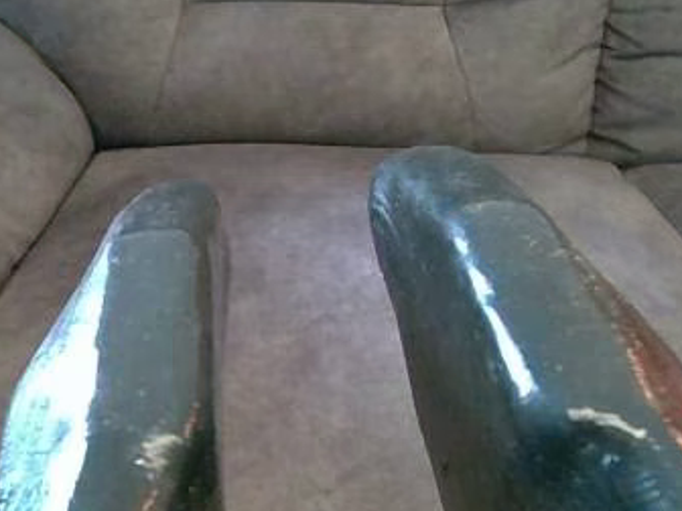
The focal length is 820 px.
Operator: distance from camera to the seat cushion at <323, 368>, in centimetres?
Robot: 44.2 centimetres
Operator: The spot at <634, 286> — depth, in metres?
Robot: 0.544 metres
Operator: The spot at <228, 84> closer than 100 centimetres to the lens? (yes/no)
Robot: yes
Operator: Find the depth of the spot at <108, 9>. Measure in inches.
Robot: 25.8 inches
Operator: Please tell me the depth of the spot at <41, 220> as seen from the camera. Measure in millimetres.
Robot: 571 millimetres
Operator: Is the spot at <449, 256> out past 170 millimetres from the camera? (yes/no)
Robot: no
